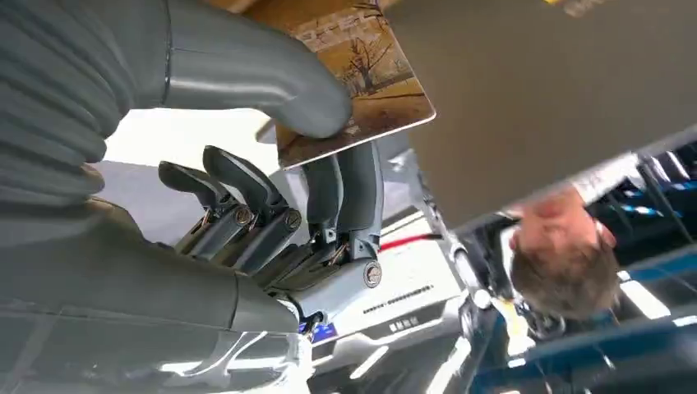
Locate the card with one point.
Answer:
[348, 78]

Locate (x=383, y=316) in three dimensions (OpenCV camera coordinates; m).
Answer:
(0.584, 1.981, 6.014)

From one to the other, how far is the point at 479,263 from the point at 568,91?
6.007 ft

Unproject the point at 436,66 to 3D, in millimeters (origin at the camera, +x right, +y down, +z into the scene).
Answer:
(78, -119, 317)

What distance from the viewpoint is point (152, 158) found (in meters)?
0.481

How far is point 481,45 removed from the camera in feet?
0.981

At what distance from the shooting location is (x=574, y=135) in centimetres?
24.4

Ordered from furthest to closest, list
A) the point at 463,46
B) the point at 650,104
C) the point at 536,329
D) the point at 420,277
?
the point at 420,277 > the point at 536,329 > the point at 463,46 > the point at 650,104

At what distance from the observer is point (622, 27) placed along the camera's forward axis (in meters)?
0.244

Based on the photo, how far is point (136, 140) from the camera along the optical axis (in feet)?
1.396

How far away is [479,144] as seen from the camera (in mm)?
277

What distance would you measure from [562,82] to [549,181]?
0.250 feet

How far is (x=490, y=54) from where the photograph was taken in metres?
0.292

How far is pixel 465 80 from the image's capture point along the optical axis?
11.73 inches

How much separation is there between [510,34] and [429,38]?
72mm

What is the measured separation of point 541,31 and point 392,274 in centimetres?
602.3

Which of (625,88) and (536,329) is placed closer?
(625,88)

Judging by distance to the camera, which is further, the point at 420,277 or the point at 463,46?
the point at 420,277
